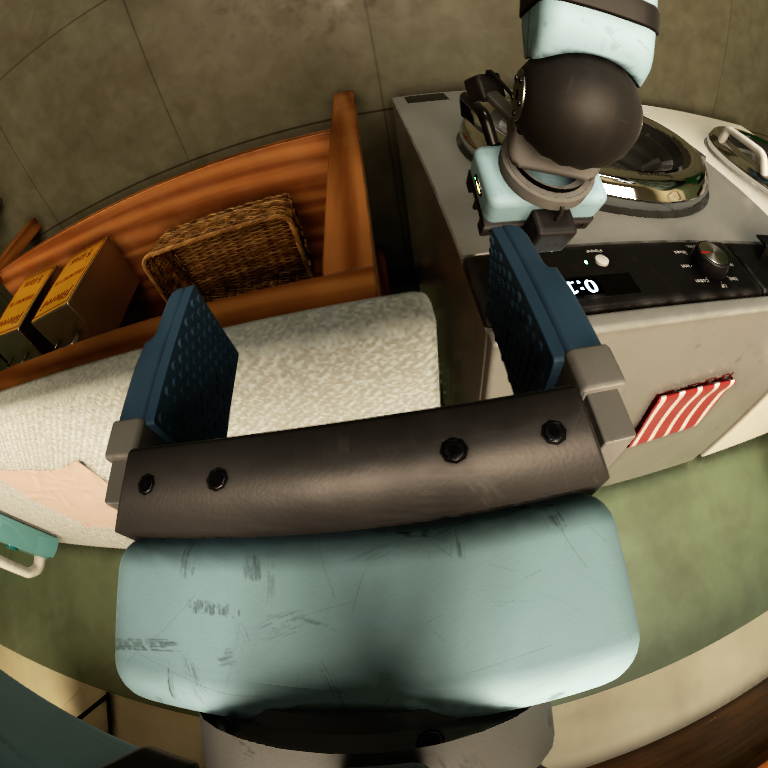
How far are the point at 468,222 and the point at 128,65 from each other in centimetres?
97.2

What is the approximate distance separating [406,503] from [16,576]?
1.616 metres

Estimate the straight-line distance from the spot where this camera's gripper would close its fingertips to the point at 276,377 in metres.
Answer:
0.170

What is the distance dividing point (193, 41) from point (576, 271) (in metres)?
0.988

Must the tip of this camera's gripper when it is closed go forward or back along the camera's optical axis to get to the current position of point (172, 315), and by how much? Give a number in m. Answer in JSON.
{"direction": "back", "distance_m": 0.021}

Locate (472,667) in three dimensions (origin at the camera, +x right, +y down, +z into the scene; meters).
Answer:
(0.012, 0.039, 0.044)

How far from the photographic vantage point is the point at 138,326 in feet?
1.196

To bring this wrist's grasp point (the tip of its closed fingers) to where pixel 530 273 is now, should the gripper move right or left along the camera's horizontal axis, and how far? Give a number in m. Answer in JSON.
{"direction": "right", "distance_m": 0.050}

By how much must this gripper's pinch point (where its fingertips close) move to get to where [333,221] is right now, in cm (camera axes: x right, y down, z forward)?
(-4.4, -15.0, 28.0)

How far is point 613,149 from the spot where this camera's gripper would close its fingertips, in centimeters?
16.4

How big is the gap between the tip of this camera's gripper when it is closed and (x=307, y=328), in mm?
141

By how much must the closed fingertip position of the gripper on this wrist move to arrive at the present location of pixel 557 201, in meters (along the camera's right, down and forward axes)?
(0.125, -0.089, 0.092)

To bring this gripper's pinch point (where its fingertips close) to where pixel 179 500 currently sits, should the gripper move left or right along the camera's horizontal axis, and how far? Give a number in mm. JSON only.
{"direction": "left", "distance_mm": 27}

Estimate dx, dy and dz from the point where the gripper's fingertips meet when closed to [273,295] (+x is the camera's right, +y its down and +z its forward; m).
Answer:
(-0.091, -0.053, 0.222)

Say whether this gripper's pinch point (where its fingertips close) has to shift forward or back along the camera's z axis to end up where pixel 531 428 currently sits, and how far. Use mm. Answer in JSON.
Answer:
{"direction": "back", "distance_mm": 64}

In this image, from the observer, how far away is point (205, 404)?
0.374ft

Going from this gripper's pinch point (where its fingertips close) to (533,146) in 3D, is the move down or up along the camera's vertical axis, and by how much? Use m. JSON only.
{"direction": "up", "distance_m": 0.106}

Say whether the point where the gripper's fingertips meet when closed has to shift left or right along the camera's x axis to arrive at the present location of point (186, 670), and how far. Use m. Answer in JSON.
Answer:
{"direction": "left", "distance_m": 0.020}

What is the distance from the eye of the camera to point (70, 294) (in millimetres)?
627

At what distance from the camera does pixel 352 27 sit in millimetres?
643
